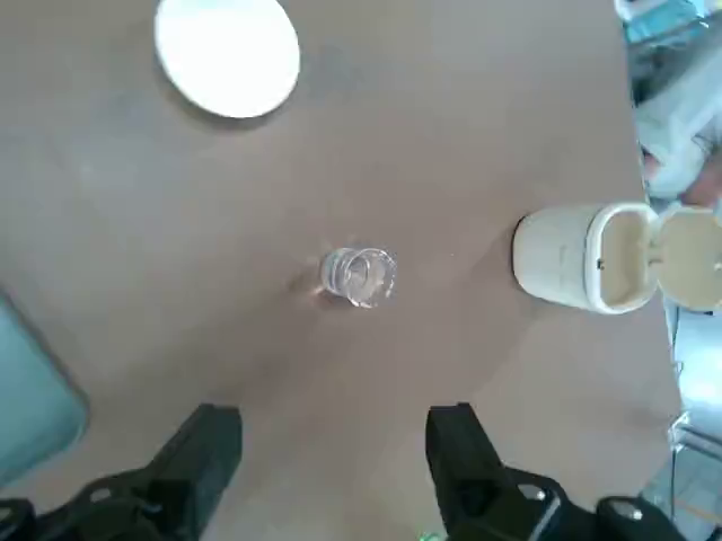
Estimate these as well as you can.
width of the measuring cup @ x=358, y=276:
6.3 centimeters
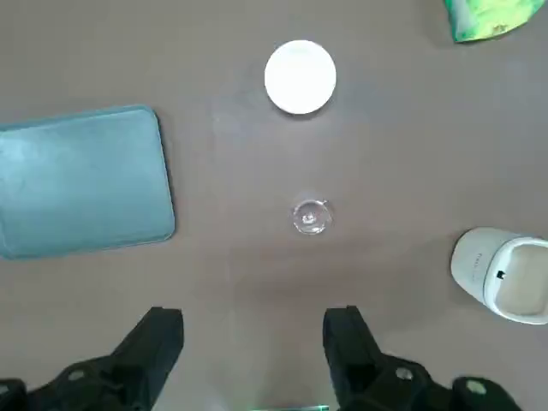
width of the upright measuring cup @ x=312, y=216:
7.2 centimeters
